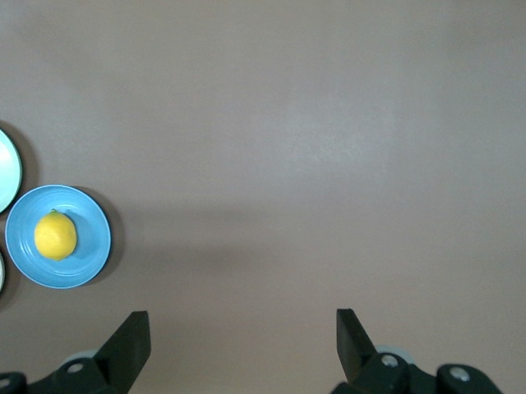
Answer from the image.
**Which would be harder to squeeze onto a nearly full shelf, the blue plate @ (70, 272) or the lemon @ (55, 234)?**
the blue plate

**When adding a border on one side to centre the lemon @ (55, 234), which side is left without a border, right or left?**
right

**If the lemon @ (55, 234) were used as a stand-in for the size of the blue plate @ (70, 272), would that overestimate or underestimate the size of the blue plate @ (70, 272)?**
underestimate

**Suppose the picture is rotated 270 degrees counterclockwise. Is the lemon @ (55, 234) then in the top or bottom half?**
top

